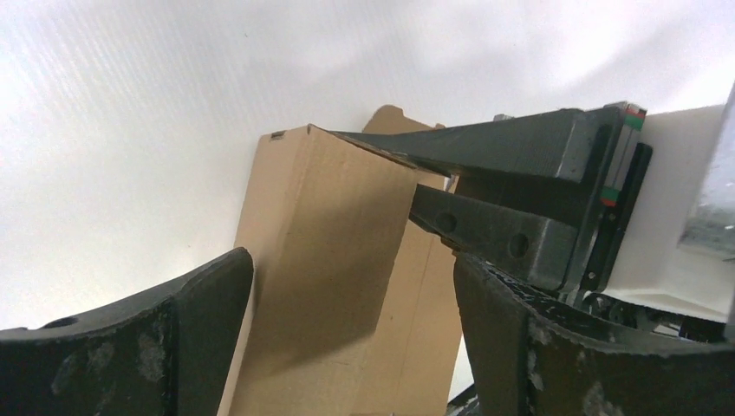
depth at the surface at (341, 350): 153mm
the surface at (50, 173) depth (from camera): 179mm
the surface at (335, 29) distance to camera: 230mm
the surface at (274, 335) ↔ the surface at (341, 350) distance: 30mm
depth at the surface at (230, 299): 125mm
